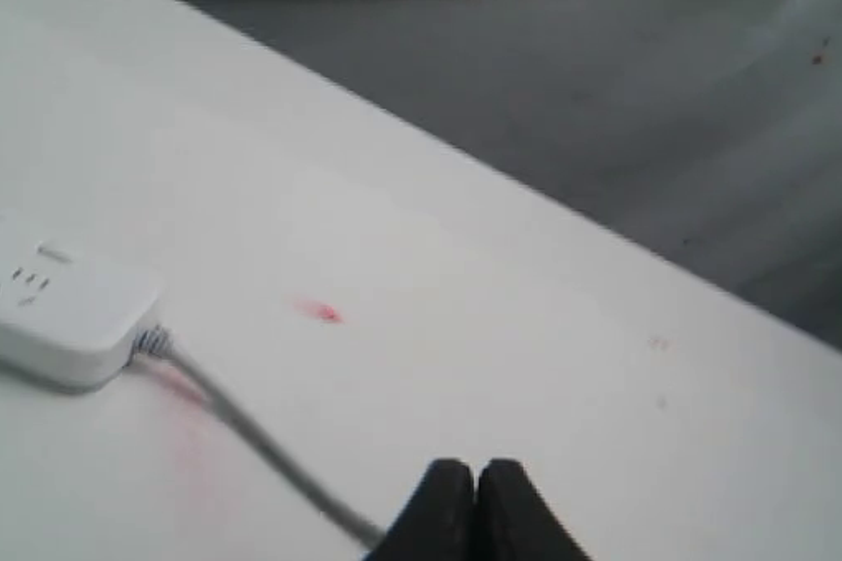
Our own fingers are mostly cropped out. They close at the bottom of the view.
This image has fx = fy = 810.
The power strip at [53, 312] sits 0.319 metres from the gripper's fingertips.
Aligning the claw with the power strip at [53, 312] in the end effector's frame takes 0.186 metres left and 0.049 metres down.
